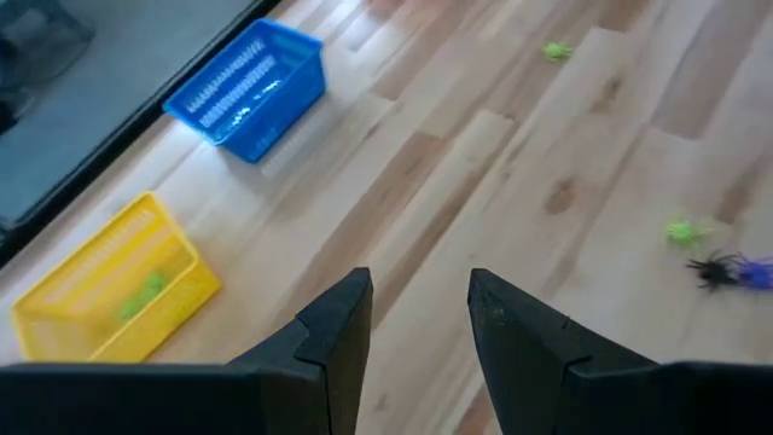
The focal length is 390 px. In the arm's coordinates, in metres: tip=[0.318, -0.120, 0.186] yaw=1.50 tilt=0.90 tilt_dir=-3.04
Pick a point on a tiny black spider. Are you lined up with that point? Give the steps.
Tiny black spider: pixel (715, 270)
Spot straight below the gripper: (464, 386)
Error right in the picture ≈ 0.180 m
Error up in the picture ≈ 0.068 m
Picture right, in the arm's axes = (cos(yaw), sin(yaw)) = (cos(1.50), sin(1.50)) = (0.071, 0.997)
Picture up, in the arm's axes = (-sin(yaw), cos(yaw)) = (-0.997, 0.071)
Move = error right × picture right + error up × picture up = 0.180 × (0.071, 0.997) + 0.068 × (-0.997, 0.071) = (-0.055, 0.184) m
Target = tip + move = (0.318, -0.120) + (-0.055, 0.184) = (0.263, 0.064) m
Length of the move = √((-0.055)² + 0.184²) = 0.192 m
Lined up (within 0.02 m)? 0.192 ≥ 0.02, so no
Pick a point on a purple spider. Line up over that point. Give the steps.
Purple spider: pixel (755, 271)
Spot straight below the gripper: (464, 386)
Error right in the picture ≈ 0.202 m
Error up in the picture ≈ 0.065 m
Picture right, in the arm's axes = (cos(yaw), sin(yaw)) = (cos(1.50), sin(1.50)) = (0.071, 0.997)
Picture up, in the arm's axes = (-sin(yaw), cos(yaw)) = (-0.997, 0.071)
Move = error right × picture right + error up × picture up = 0.202 × (0.071, 0.997) + 0.065 × (-0.997, 0.071) = (-0.050, 0.206) m
Target = tip + move = (0.318, -0.120) + (-0.050, 0.206) = (0.268, 0.086) m
Length of the move = √((-0.050)² + 0.206²) = 0.212 m
Lined up already (within 0.02 m)? 0.212 ≥ 0.02, so no
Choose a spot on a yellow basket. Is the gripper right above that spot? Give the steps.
Yellow basket: pixel (92, 315)
Spot straight below the gripper: (464, 386)
Error right in the picture ≈ -0.348 m
Error up in the picture ≈ 0.072 m
Picture right, in the arm's axes = (cos(yaw), sin(yaw)) = (cos(1.50), sin(1.50)) = (0.071, 0.997)
Picture up, in the arm's axes = (-sin(yaw), cos(yaw)) = (-0.997, 0.071)
Move = error right × picture right + error up × picture up = -0.348 × (0.071, 0.997) + 0.072 × (-0.997, 0.071) = (-0.096, -0.342) m
Target = tip + move = (0.318, -0.120) + (-0.096, -0.342) = (0.222, -0.462) m
Length of the move = √((-0.096)² + (-0.342)²) = 0.355 m
Lined up (within 0.02 m)? 0.355 ≥ 0.02, so no
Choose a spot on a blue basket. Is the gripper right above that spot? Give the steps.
Blue basket: pixel (256, 86)
Spot straight below the gripper: (464, 386)
Error right in the picture ≈ -0.217 m
Error up in the picture ≈ 0.345 m
Picture right, in the arm's axes = (cos(yaw), sin(yaw)) = (cos(1.50), sin(1.50)) = (0.071, 0.997)
Picture up, in the arm's axes = (-sin(yaw), cos(yaw)) = (-0.997, 0.071)
Move = error right × picture right + error up × picture up = -0.217 × (0.071, 0.997) + 0.345 × (-0.997, 0.071) = (-0.359, -0.192) m
Target = tip + move = (0.318, -0.120) + (-0.359, -0.192) = (-0.041, -0.312) m
Length of the move = √((-0.359)² + (-0.192)²) = 0.407 m
Lined up (within 0.02 m)? 0.407 ≥ 0.02, so no
